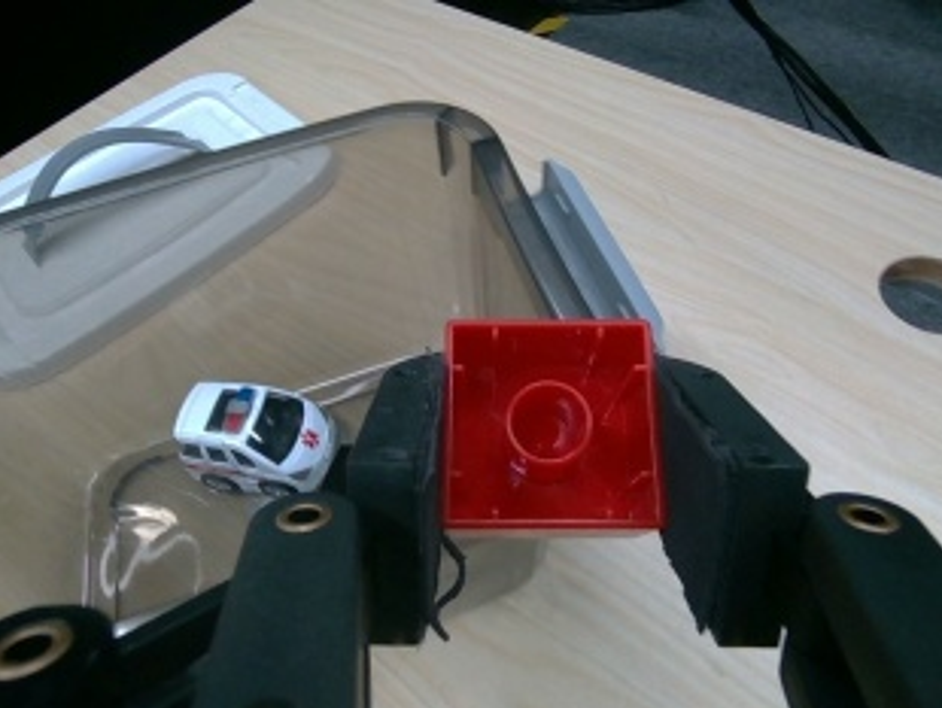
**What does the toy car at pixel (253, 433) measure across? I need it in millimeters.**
Around 46 mm, I'd say.

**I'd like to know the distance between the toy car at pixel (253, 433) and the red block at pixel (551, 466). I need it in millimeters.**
Estimated: 210 mm.

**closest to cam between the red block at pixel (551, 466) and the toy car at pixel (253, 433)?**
The red block is closest.

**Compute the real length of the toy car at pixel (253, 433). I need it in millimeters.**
64 mm or so.

